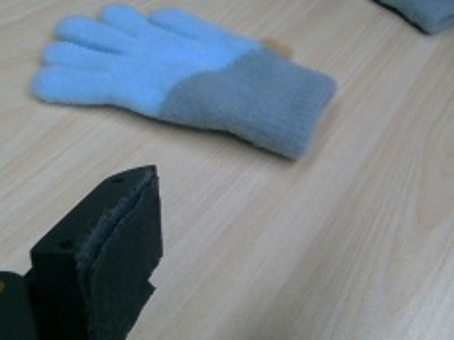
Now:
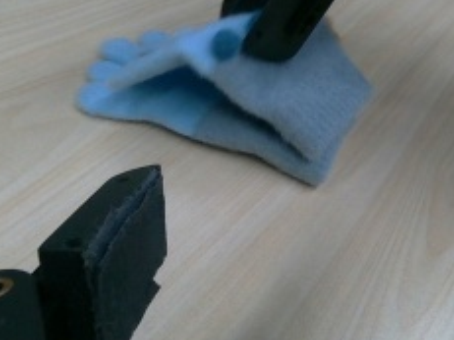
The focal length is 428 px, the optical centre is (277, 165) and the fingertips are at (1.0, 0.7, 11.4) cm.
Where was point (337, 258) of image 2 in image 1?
[319, 240]
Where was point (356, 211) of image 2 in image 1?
[340, 187]
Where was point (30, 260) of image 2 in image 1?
out of view
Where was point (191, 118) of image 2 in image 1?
[156, 98]
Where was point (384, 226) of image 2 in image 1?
[370, 202]
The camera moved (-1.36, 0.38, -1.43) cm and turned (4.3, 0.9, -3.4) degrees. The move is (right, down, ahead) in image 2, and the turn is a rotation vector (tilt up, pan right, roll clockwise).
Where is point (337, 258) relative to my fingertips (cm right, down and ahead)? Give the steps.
Same point in image 1: (319, 240)
Lens distortion: small
With the camera's turn undone = (319, 240) rotated by (-4.3, -0.9, 3.4) degrees = (307, 276)
Disparity in x = 307 − 337 = -30 px
Pixels from centre = 307 − 277 = 30 px
Depth = (focal length × move right − pixels from centre × move ahead) ÷ disparity = (428 × (-1.36) − 30 × (-1.43)) ÷ (-30) = (-582.08 − (-42.9)) ÷ (-30) = -539.18 ÷ (-30) = 18.0 cm
Right of the camera = (x − centre x) × depth ÷ focal length = (337 − 277) × 18.0 ÷ 428 = 2.5 cm
Down from the camera = (y − centre y) × depth ÷ focal length = (258 − 165) × 18.0 ÷ 428 = 3.9 cm
Offset = (right, down, depth) − fingertips = (2.5, 3.9, 18.0) − (1.0, 0.7, 11.4) = (1.5, 3.2, 6.6) cm
Would the fingertips close on that exact spot? no
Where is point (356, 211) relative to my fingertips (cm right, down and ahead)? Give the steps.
Same point in image 1: (340, 187)
Lens distortion: small
With the camera's turn undone = (340, 187) rotated by (-4.3, -0.9, 3.4) degrees = (331, 223)
Disparity in x = 331 − 356 = -25 px
Pixels from centre = 331 − 277 = 54 px
Depth = (focal length × move right − pixels from centre × move ahead) ÷ disparity = (428 × (-1.36) − 54 × (-1.43)) ÷ (-25) = (-582.08 − (-77.22)) ÷ (-25) = -504.86 ÷ (-25) = 20.2 cm
Right of the camera = (x − centre x) × depth ÷ focal length = (356 − 277) × 20.2 ÷ 428 = 3.7 cm
Down from the camera = (y − centre y) × depth ÷ focal length = (211 − 165) × 20.2 ÷ 428 = 2.2 cm
Offset = (right, down, depth) − fingertips = (3.7, 2.2, 20.2) − (1.0, 0.7, 11.4) = (2.7, 1.5, 8.8) cm
Would the fingertips close on that exact spot? no
